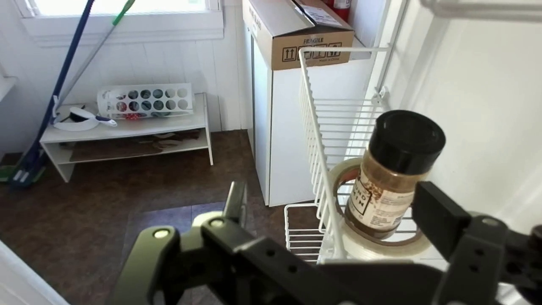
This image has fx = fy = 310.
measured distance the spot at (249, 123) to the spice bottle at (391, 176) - 1.54 m
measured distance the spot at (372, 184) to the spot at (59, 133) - 1.62 m
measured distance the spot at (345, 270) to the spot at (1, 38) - 1.78 m
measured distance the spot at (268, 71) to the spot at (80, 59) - 0.97 m
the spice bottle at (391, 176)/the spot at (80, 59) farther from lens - the spot at (80, 59)
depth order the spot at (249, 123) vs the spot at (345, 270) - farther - the spot at (249, 123)
